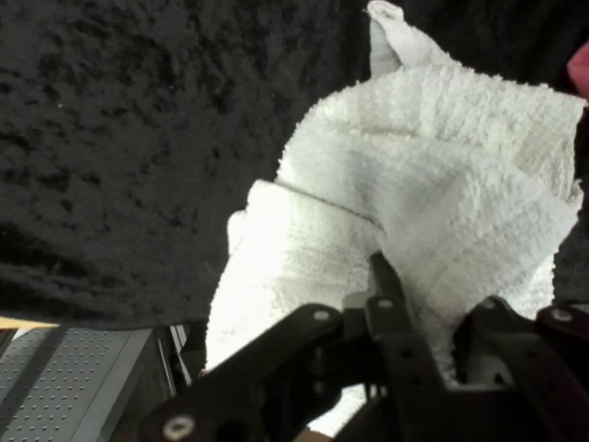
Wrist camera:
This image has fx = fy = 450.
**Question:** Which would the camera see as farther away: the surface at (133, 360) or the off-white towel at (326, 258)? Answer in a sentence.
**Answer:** The surface at (133, 360) sits farther back.

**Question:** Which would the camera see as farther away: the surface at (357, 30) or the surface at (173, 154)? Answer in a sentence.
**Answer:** The surface at (173, 154) sits farther back.

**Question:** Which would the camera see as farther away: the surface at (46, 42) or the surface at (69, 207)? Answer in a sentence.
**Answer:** The surface at (69, 207) sits farther back.

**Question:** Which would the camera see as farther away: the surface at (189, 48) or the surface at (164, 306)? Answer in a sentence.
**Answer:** The surface at (164, 306) sits farther back.

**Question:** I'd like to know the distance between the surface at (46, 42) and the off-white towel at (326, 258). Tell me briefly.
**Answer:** Roughly 15.9cm in a straight line.

